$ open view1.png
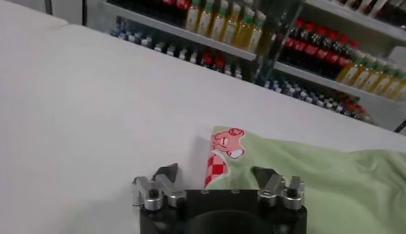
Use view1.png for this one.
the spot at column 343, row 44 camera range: 1.196m
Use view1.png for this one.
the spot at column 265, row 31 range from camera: 1.168m
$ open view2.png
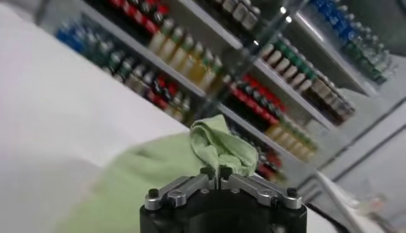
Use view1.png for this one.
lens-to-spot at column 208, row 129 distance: 0.343m
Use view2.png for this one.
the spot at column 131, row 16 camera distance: 1.146m
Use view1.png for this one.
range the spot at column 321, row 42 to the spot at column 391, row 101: 0.616m
